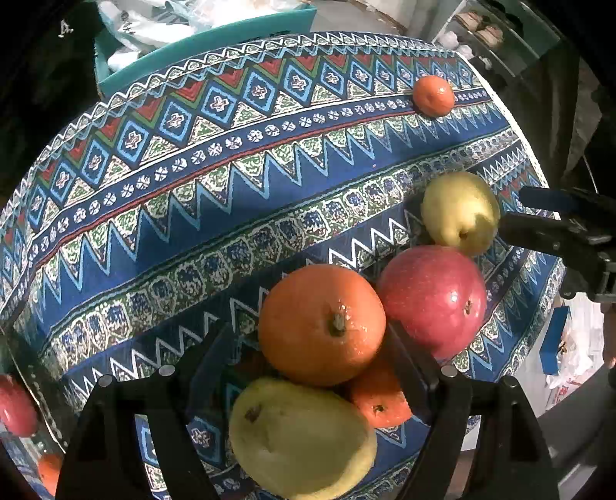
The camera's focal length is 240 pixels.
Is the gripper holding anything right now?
Nothing firmly; its jaws look open around the fruit.

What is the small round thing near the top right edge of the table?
It is a small orange citrus fruit.

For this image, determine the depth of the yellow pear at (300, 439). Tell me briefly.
The yellow pear at (300, 439) is at a depth of 7.0cm.

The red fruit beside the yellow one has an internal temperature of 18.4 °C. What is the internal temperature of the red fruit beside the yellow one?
Its internal temperature is 18.4 °C.

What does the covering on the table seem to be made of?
It seems to be made of printed fabric.

